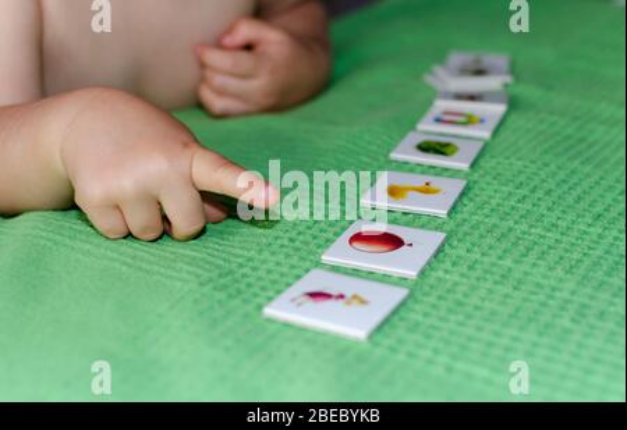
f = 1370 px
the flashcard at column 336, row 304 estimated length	0.056 metres.
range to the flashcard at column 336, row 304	0.539 metres.
